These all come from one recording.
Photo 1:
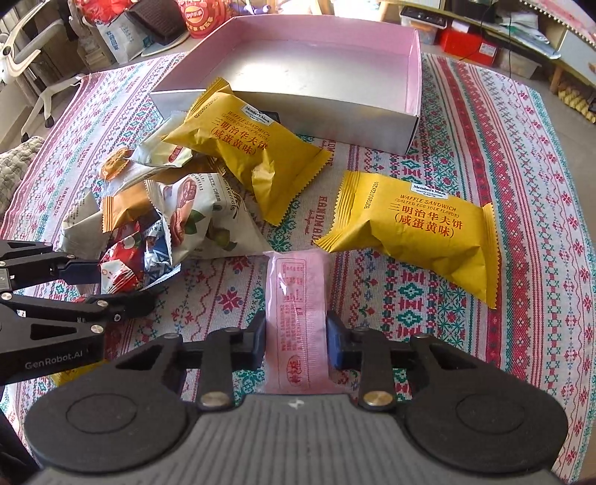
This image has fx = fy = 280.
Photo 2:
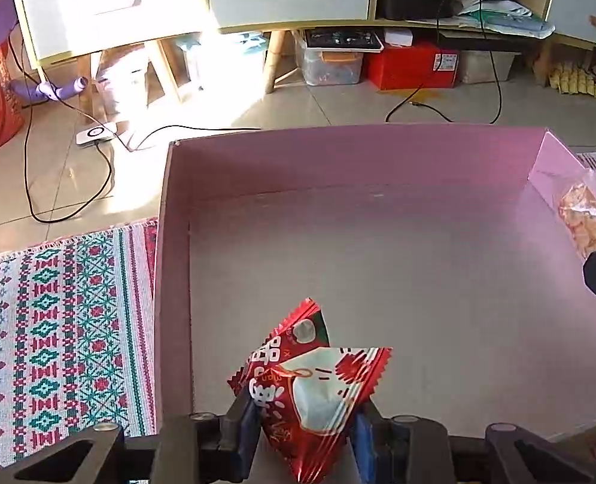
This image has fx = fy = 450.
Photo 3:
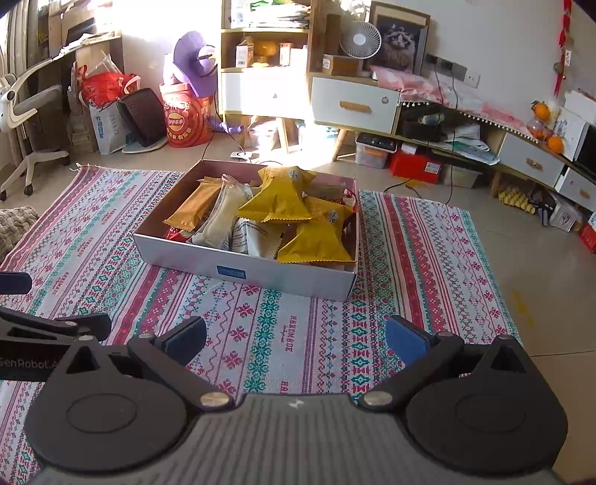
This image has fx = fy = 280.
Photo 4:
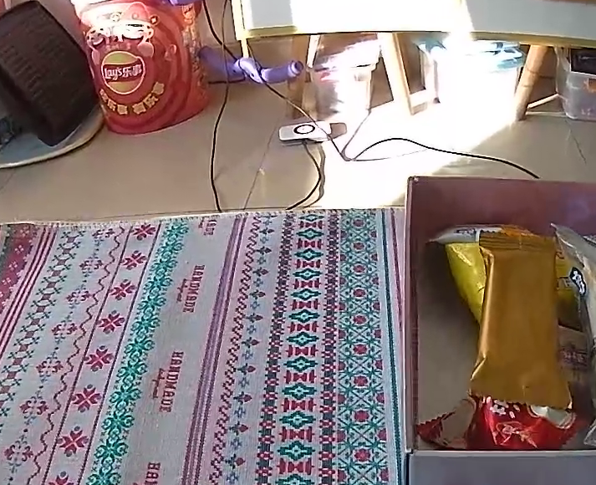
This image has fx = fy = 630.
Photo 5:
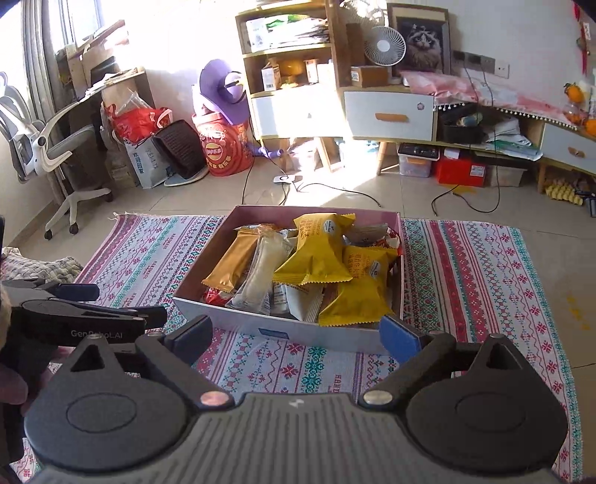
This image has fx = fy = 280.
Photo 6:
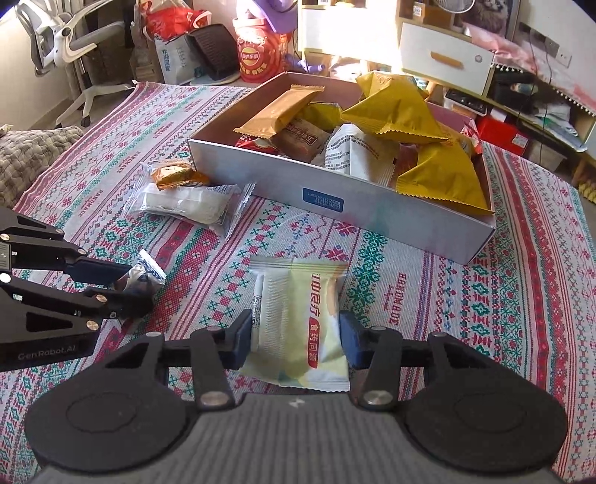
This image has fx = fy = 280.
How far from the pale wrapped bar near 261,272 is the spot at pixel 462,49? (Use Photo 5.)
137.8 centimetres
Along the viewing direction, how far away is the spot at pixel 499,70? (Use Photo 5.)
84.0 centimetres
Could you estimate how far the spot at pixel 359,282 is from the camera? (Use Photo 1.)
17.6 centimetres
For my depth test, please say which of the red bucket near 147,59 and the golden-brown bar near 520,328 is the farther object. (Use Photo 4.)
the red bucket
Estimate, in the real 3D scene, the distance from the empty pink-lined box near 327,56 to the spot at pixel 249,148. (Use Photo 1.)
21.6 centimetres
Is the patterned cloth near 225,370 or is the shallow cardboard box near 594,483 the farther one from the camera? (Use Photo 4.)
the patterned cloth
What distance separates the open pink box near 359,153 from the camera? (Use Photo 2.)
27.0 centimetres
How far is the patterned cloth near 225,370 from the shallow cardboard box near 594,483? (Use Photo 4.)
19.3 centimetres
